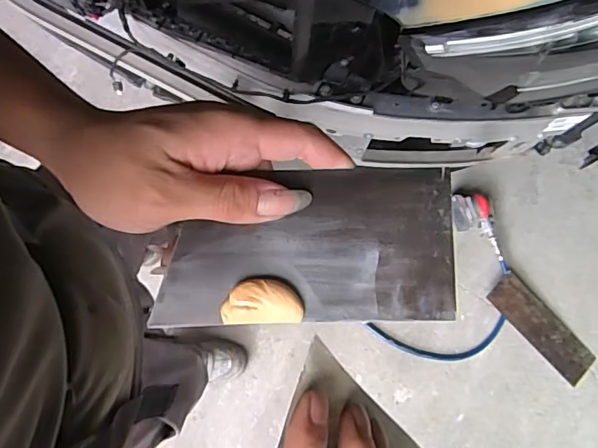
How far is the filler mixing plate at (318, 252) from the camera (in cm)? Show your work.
Opposite edges: (170, 255), (453, 246)
Real size ≈ 13.9 cm
Size in the image = √((453 − 170)² + (255 − 246)²) = 283 px
Focal length ≈ 500 px
Distance = focal length × real size / size in the image = 500 × 13.9 / 283 = 24.6 cm
